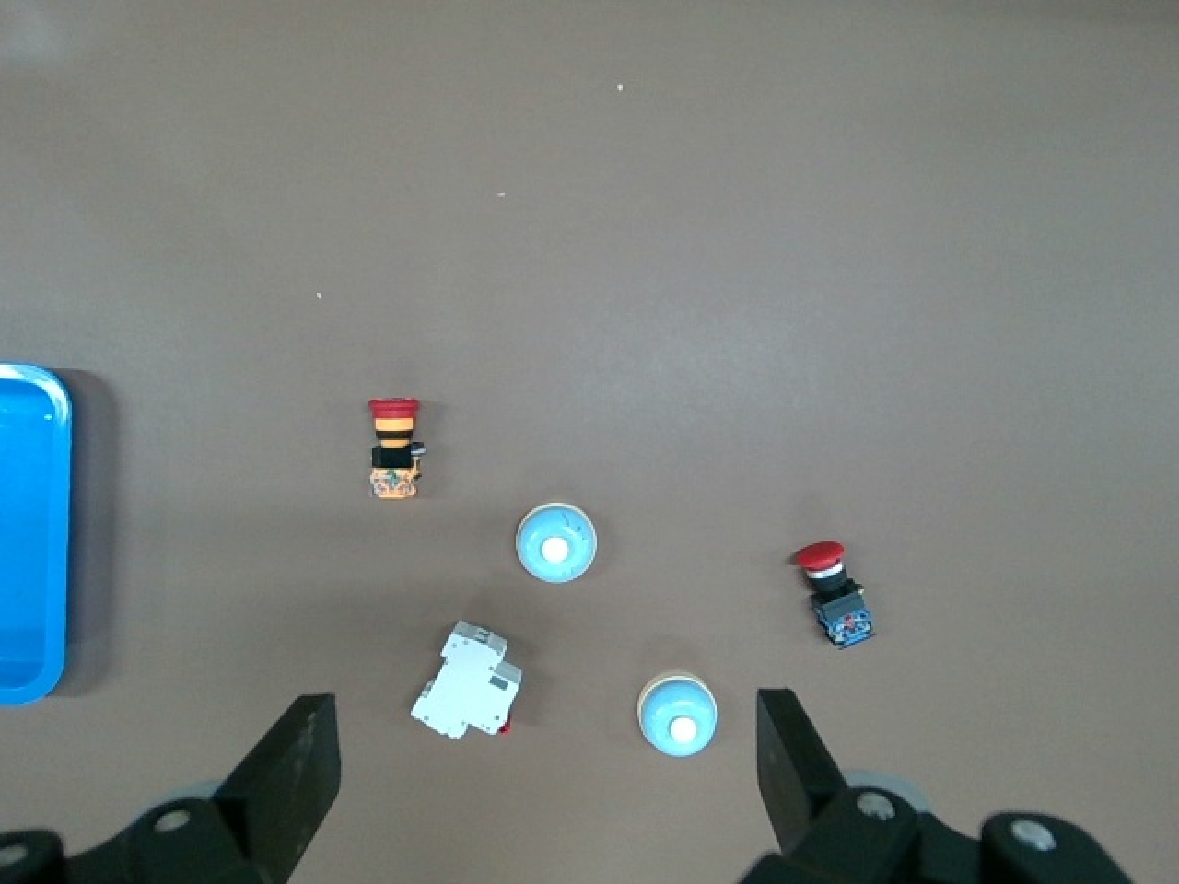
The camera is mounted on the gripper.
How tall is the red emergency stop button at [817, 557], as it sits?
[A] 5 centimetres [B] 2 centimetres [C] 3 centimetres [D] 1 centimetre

C

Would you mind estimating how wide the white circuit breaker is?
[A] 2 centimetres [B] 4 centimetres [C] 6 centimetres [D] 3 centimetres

C

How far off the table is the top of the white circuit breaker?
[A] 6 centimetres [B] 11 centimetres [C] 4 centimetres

C

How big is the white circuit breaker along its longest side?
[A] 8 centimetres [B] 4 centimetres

A

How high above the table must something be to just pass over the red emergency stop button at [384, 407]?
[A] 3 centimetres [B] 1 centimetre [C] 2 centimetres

A

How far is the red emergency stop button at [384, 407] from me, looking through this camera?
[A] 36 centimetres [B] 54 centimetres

B

